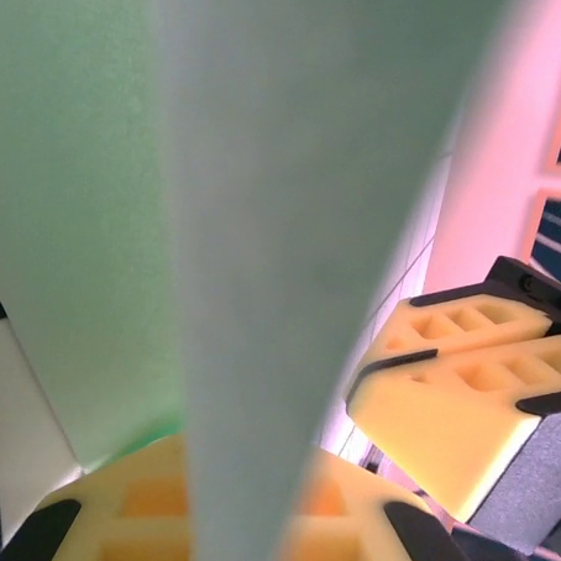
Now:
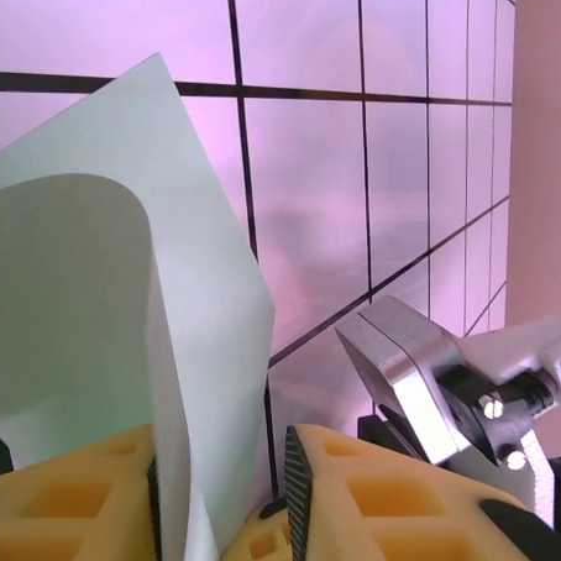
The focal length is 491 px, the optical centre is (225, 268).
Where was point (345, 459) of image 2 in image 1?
on the gripper
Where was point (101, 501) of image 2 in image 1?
on the gripper
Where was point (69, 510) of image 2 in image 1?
on the gripper
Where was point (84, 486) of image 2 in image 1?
on the gripper
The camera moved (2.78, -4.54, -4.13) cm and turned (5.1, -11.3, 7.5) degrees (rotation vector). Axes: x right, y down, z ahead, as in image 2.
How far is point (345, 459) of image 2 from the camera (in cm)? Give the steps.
In image 1: it moves with the camera, so can't triangulate
Depth ≈ 7.4 cm
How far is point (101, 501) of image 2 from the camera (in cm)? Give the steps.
In image 1: it moves with the camera, so can't triangulate
Depth ≈ 7.1 cm
